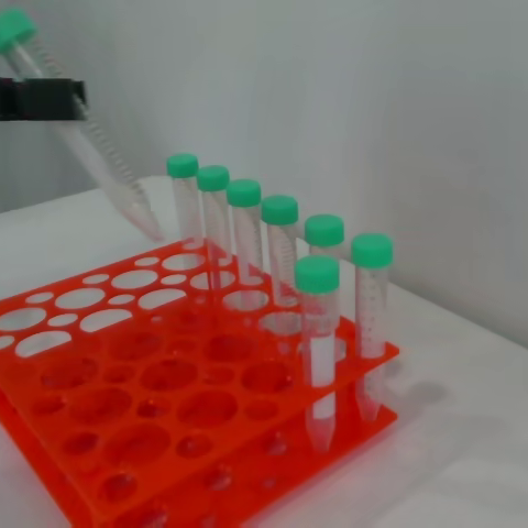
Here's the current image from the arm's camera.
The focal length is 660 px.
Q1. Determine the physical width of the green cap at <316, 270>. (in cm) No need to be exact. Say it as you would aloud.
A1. two centimetres

